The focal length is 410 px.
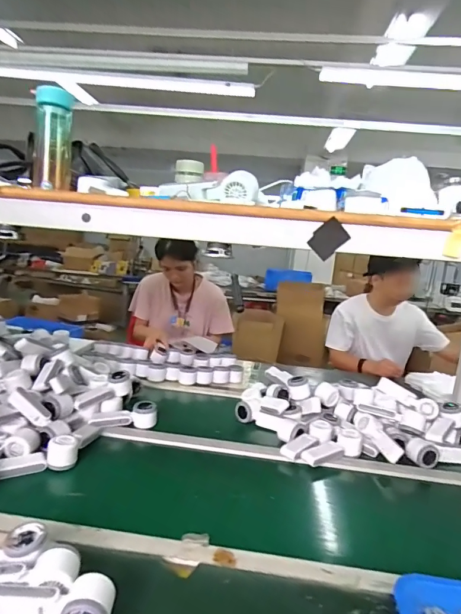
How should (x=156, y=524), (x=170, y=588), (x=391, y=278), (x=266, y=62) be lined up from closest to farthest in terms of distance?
(x=170, y=588) → (x=156, y=524) → (x=266, y=62) → (x=391, y=278)

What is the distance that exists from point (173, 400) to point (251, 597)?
2.493 feet

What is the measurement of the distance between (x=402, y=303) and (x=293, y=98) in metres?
0.981

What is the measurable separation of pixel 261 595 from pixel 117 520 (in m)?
0.601

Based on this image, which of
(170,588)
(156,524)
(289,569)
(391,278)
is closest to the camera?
(170,588)

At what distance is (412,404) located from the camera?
111.1 centimetres

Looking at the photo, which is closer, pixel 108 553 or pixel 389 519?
pixel 108 553

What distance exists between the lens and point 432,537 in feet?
4.668

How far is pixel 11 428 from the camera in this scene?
87.7cm

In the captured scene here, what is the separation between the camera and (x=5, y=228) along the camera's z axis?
1.972ft

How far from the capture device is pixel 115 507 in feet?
3.400

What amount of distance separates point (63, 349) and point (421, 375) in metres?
1.220

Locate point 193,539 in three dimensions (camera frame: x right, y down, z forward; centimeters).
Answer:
(-6.0, 37.6, 66.0)

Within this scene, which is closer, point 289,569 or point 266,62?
point 289,569

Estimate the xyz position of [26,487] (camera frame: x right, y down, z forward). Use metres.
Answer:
(-0.406, 0.360, 0.813)

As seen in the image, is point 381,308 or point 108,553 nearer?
point 108,553

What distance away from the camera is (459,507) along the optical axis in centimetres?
139.9

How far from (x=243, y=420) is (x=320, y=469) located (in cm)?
24.5

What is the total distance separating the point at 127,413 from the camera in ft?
3.330

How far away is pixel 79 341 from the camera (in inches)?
58.95

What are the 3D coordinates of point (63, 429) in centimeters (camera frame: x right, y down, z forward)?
(-37.1, 27.1, 90.5)

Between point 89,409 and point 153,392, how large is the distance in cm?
30.3

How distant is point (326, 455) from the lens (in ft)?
3.014
